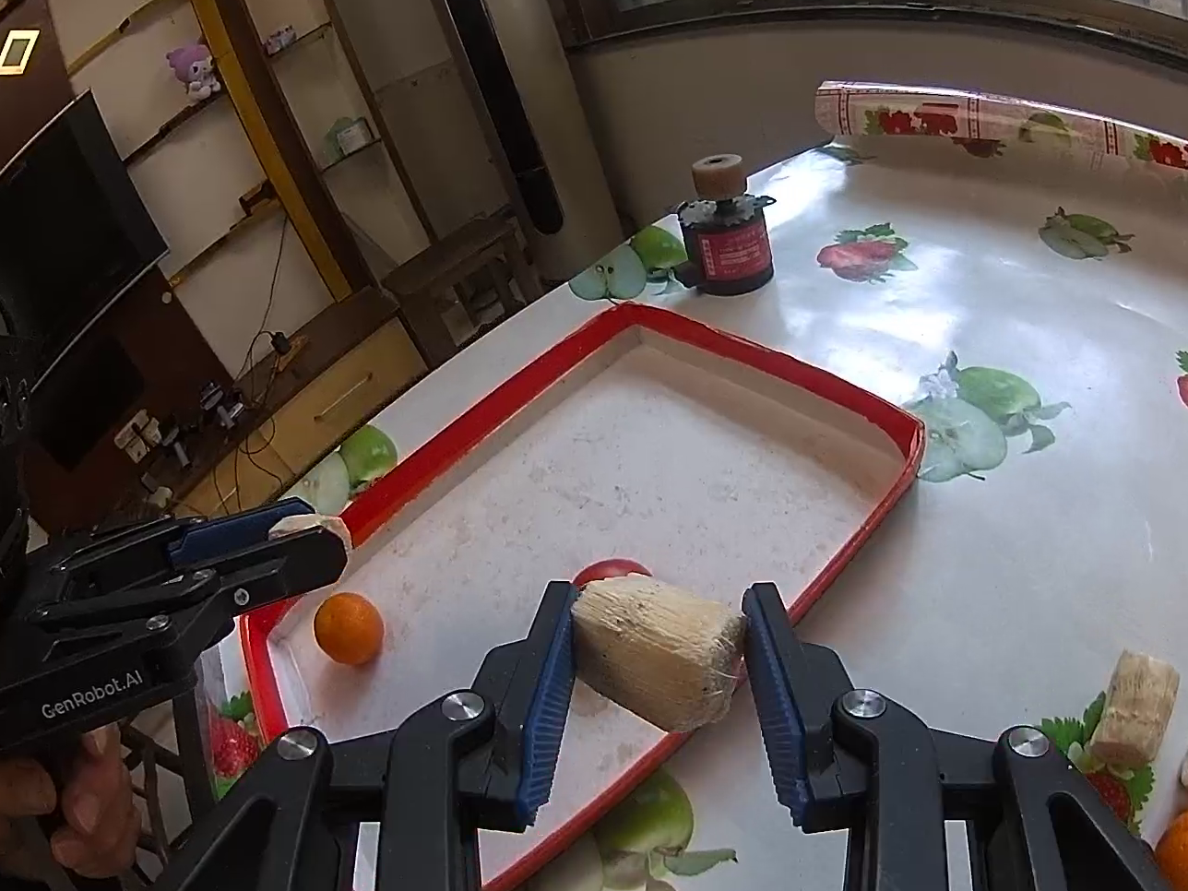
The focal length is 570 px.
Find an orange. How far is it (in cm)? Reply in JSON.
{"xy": [348, 622], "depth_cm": 22.3}
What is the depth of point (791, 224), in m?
0.434
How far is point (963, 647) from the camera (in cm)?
18.0
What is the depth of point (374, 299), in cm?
174.7
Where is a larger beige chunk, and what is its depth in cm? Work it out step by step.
Pixel: (655, 647)
Opposite edges: (573, 622), (735, 682)
Size in pixels = √((735 - 573)² + (682 - 622)²) = 173 px
True size ≈ 3.4 cm
Depth = focal length · true size / size in pixels = 570 · 3.4 / 173 = 11.2 cm
